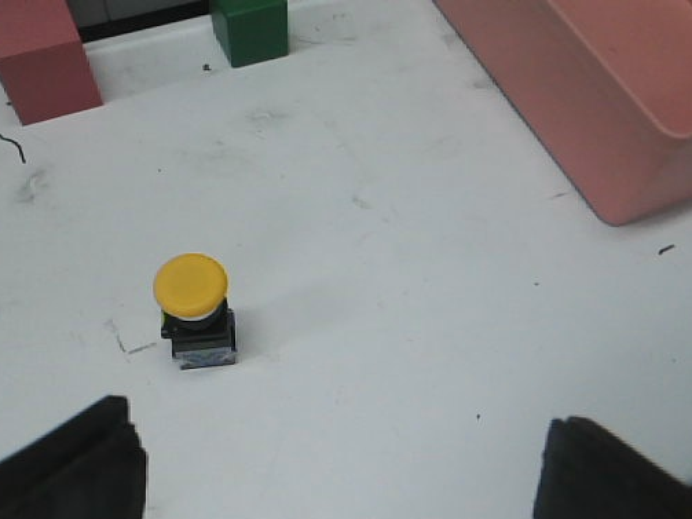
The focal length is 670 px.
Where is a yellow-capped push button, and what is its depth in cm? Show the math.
Location: (191, 281)
Edge pixels: (154, 287), (227, 287)
Size in the image = 227 − 154 = 73 px
Actual size ≈ 3.7 cm
Depth = focal length × actual size ÷ size in the image = 670 × 3.7 ÷ 73 = 34.0 cm
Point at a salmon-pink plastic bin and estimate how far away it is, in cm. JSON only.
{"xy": [674, 81], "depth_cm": 55.6}
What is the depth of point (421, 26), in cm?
57.3
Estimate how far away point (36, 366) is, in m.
0.400
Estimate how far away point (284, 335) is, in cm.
42.2
